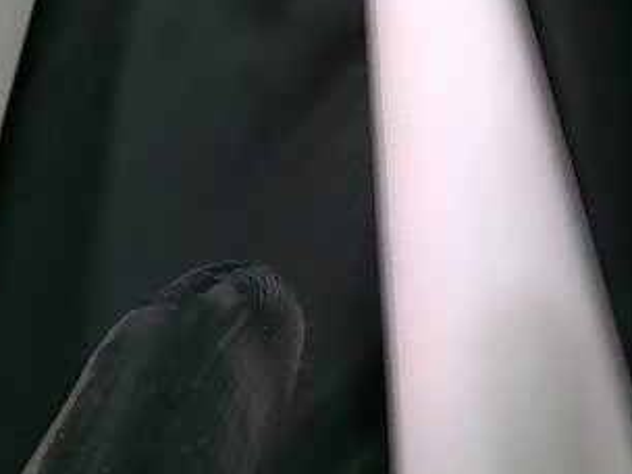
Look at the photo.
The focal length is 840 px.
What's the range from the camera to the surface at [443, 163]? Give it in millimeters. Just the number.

160

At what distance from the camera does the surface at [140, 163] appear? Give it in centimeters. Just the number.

19.9

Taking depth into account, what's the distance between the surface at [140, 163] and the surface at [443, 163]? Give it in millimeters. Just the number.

76

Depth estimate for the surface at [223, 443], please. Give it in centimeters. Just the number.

7.3

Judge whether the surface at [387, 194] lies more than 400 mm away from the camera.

No

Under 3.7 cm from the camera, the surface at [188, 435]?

No

